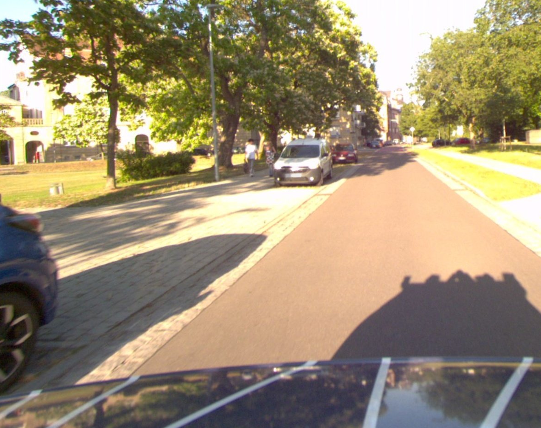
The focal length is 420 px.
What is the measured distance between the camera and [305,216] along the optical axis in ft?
34.1

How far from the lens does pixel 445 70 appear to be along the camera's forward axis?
3485 centimetres

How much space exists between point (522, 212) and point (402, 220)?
9.01ft

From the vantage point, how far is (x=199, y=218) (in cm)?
1055

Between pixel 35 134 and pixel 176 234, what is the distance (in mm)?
75554

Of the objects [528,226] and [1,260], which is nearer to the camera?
[1,260]

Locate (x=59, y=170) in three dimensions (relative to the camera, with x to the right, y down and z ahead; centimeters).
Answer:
(-2249, -543, 5528)

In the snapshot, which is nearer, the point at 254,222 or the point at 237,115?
the point at 254,222

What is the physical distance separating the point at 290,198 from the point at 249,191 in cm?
220

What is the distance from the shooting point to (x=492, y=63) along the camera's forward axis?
53.0 ft

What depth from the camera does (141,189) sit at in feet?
51.9

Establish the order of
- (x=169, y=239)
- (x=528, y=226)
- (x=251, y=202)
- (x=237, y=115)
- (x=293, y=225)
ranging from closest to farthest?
1. (x=528, y=226)
2. (x=169, y=239)
3. (x=293, y=225)
4. (x=251, y=202)
5. (x=237, y=115)

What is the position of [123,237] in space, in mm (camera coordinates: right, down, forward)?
(-2489, 370, 8855)

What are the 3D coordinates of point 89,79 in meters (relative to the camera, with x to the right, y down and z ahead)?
(-5.66, -4.51, 15.39)

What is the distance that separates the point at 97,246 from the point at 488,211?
303 inches

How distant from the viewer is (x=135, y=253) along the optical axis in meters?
7.71

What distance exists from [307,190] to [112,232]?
291 inches

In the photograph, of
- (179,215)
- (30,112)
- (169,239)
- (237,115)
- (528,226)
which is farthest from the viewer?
(30,112)

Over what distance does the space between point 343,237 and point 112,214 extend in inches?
246

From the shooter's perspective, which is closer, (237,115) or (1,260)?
(1,260)

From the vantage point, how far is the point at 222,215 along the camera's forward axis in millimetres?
10628

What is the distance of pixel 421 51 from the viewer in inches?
1398

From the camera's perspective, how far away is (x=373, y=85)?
46.4 m
